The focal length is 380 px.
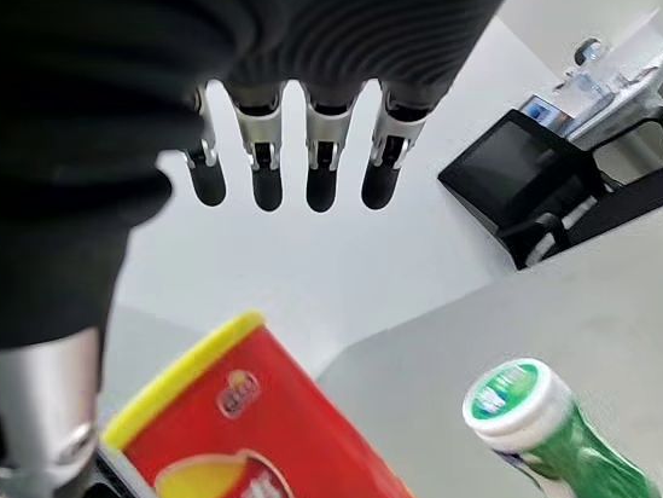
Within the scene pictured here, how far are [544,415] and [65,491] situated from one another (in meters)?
0.179

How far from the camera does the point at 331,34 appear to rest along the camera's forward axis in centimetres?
7.3

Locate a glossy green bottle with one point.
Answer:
(564, 450)

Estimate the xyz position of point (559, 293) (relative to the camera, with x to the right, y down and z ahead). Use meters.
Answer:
(0.242, 0.048, 0.435)

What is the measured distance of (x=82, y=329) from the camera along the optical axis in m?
0.056

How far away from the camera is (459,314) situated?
58.5cm

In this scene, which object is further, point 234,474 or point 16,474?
point 234,474

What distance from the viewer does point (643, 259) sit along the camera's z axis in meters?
0.374

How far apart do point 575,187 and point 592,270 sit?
121.4 cm

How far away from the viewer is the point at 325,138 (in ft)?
0.512

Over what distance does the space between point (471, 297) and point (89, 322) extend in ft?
1.976

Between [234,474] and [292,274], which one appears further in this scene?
[292,274]

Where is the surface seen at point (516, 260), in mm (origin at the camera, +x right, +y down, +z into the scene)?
(613, 42, 1353)

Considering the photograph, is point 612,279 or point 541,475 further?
point 612,279

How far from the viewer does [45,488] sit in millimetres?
62

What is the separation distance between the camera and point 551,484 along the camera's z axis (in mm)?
178

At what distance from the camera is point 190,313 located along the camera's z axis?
2.913 feet

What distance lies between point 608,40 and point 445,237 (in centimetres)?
111.4
